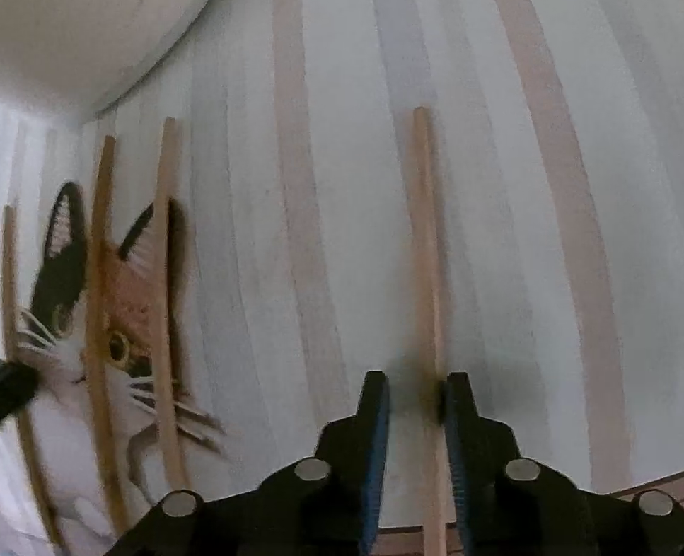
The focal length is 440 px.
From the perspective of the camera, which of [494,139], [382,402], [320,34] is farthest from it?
[320,34]

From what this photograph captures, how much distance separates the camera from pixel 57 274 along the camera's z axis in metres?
0.194

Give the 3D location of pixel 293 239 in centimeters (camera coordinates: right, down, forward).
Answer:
(-1.8, -1.4, 15.6)

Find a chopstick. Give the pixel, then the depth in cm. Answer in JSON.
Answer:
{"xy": [426, 254], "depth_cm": 14.1}

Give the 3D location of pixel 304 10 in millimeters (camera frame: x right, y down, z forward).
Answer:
(-21, -114, 162)

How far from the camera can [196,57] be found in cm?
17.7

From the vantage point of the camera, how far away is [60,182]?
199mm

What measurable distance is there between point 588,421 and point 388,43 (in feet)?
0.510

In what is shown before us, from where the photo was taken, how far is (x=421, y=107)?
0.475ft

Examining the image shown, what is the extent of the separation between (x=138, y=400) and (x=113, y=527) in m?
0.079

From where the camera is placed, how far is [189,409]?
165 mm

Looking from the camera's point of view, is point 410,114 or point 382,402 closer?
point 382,402

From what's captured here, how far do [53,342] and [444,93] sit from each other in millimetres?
219

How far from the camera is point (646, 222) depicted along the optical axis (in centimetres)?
12.0

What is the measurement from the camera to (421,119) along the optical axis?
0.469 ft

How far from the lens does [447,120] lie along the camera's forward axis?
0.142 m

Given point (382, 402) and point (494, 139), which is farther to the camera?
point (494, 139)
